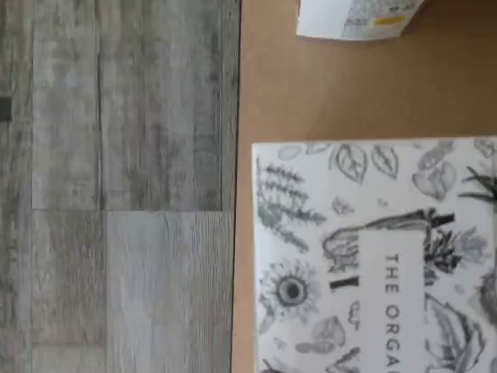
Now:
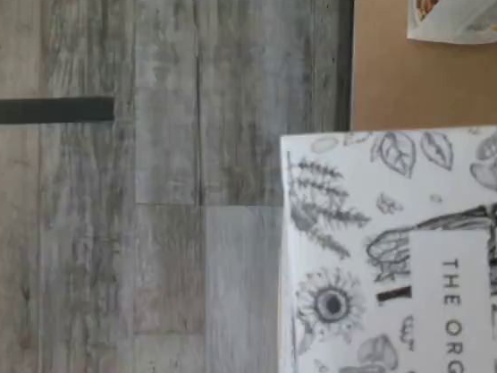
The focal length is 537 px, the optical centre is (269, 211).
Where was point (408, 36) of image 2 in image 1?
[297, 32]
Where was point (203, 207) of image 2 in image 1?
[104, 212]
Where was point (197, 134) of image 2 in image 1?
[99, 135]
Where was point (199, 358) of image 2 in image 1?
[100, 371]
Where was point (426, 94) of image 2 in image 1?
[317, 94]
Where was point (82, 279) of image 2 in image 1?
out of view
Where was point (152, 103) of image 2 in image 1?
[51, 102]
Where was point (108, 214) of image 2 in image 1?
[5, 219]
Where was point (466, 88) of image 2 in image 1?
[358, 88]
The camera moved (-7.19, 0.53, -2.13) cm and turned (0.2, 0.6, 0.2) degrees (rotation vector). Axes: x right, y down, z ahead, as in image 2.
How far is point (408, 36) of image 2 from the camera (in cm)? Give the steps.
In image 1: (297, 32)
Lens distortion: small
With the camera's turn undone = (297, 32) rotated by (-0.2, -0.6, -0.2) degrees = (291, 34)
Shift in x = 291 − 408 = -117 px
Pixels from centre = 291 − 269 = 22 px
Depth = (focal length × move right − pixels from centre × move ahead) / shift = (537 × (-7.19) − 22 × (-2.13)) / (-117) = (-3861.03 − (-46.86)) / (-117) = -3814.17 / (-117) = 32.6 cm
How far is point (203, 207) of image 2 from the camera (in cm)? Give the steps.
In image 1: (104, 212)
Lens distortion: small
With the camera's turn undone = (104, 212) rotated by (-0.2, -0.6, -0.2) degrees = (98, 214)
Shift in x = 98 − 203 = -105 px
Pixels from centre = 98 − 269 = -171 px
Depth = (focal length × move right − pixels from centre × move ahead) / shift = (537 × (-7.19) − (-171) × (-2.13)) / (-105) = (-3861.03 − 364.23) / (-105) = -4225.26 / (-105) = 40.2 cm
